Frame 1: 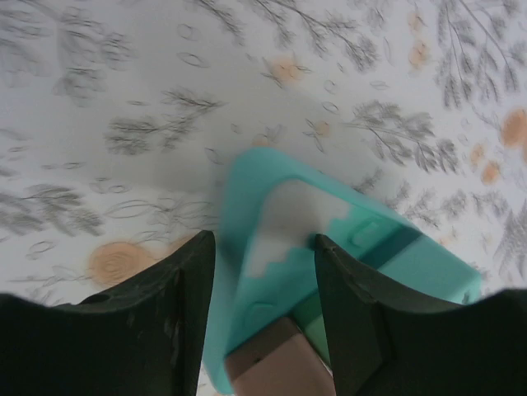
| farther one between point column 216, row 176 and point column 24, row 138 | point column 216, row 176 |
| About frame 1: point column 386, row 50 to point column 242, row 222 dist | 13.0 centimetres |
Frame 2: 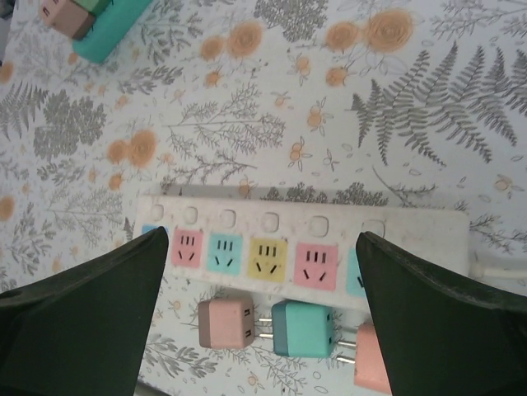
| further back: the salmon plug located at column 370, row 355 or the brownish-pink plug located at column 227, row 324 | the brownish-pink plug |
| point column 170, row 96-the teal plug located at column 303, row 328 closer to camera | the teal plug located at column 303, row 328 |
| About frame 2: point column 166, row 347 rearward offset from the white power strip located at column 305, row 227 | 7.8 centimetres |
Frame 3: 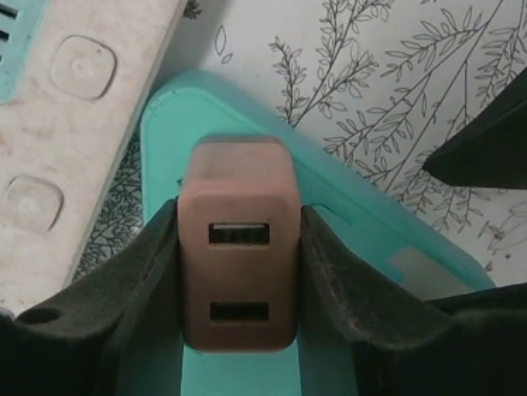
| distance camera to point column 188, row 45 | 17.6 centimetres |
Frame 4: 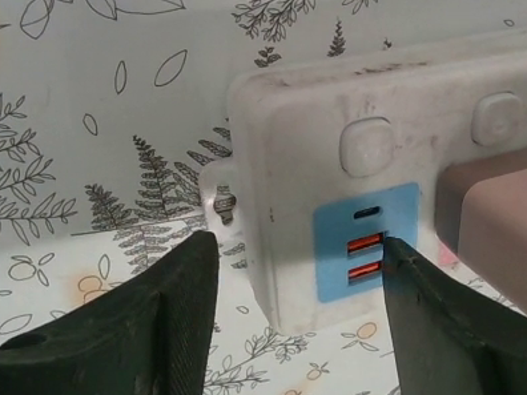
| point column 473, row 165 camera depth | 14.8 centimetres |
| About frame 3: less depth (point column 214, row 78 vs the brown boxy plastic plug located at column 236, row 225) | the brown boxy plastic plug located at column 236, row 225 |
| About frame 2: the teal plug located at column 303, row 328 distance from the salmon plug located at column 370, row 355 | 5.2 centimetres |
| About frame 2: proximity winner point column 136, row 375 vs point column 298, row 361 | point column 136, row 375 |
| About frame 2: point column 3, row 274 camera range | 47.8 centimetres |
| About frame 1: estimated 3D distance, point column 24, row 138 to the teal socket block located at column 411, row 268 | 17.9 centimetres |
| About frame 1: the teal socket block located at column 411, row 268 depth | 15.3 centimetres |
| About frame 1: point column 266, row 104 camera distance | 16.4 centimetres |
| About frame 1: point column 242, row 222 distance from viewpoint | 14.1 centimetres |
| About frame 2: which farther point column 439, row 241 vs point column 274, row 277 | point column 274, row 277 |
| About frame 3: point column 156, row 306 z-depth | 8.2 centimetres |
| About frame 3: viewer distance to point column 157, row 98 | 15.1 centimetres |
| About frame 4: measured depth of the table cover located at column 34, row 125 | 14.0 centimetres |
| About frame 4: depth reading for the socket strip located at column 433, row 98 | 13.8 centimetres |
